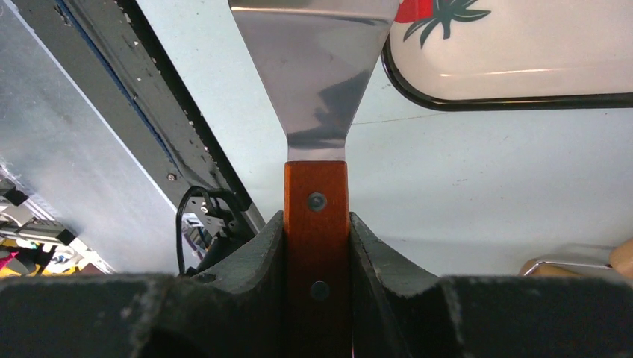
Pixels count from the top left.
[INFO] the point at (x=579, y=140) distance to camera: 21.7 cm
[INFO] depth reading for the point at (x=15, y=177): 56.2 cm
[INFO] the point at (x=110, y=92) to the point at (x=579, y=140) straight line: 41.3 cm
[INFO] the point at (x=501, y=199) camera depth: 27.1 cm
